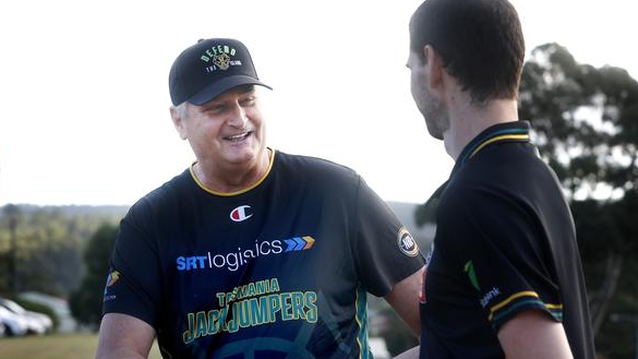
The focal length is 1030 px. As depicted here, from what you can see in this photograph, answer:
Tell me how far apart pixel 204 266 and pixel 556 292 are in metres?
2.11

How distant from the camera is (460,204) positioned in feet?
8.24

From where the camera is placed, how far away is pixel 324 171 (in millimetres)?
4523

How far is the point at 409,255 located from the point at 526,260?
6.60 feet

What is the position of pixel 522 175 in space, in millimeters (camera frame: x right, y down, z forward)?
(502, -11, 2532)

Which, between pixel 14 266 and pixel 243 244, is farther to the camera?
pixel 14 266

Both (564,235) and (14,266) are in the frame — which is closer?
(564,235)

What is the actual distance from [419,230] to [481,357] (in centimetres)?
3659

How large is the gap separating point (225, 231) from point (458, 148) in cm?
186

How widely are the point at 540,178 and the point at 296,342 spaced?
191cm

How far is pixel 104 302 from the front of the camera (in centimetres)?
444

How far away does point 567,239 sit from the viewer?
2591 mm

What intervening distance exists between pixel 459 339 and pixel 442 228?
0.30 metres

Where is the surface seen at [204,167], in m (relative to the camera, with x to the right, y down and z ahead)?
(-0.49, -0.05, 4.46)

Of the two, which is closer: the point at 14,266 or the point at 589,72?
the point at 589,72

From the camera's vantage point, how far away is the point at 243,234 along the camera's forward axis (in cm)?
436

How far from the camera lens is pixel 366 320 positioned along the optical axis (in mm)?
4498

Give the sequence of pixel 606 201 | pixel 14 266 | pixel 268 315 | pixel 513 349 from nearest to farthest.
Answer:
pixel 513 349, pixel 268 315, pixel 606 201, pixel 14 266

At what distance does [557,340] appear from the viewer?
2.42m

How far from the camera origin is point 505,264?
245 centimetres

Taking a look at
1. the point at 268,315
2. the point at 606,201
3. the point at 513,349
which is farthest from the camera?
the point at 606,201

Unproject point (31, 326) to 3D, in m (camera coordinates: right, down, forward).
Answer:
(-17.59, 8.99, 63.20)

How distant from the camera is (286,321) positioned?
167 inches
